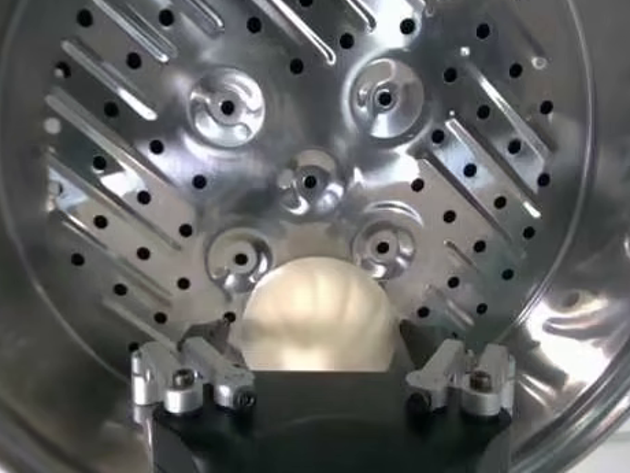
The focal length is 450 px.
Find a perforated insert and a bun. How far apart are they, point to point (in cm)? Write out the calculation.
Perforated insert: pixel (304, 174), depth ≈ 21.4 cm
Bun: pixel (311, 311), depth ≈ 22.5 cm
Offset across the image ≈ 6.8 cm
Depth offset = 22.5 - 21.4 = 1.1 cm
Total distance = √(offset across the image² + depth offset²) = √(6.8² + 1.1²) = 6.9 cm
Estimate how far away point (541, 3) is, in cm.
19.9
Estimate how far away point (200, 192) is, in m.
0.213
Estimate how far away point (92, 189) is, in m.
0.209
